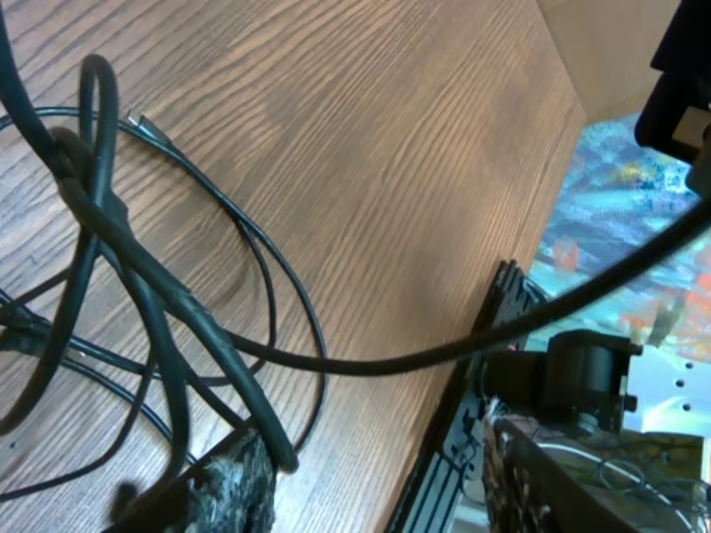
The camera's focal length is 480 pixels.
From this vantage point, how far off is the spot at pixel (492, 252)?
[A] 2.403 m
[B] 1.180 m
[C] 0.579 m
[C] 0.579 m
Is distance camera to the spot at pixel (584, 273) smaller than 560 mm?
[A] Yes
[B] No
[B] No
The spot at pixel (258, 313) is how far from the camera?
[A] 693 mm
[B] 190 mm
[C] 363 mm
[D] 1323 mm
[C] 363 mm
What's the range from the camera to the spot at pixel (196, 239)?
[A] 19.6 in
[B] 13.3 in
[B] 13.3 in
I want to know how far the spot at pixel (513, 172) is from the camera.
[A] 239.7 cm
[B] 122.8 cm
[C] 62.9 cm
[C] 62.9 cm
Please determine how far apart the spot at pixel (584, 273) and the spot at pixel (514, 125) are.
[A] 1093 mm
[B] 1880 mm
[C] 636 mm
[C] 636 mm
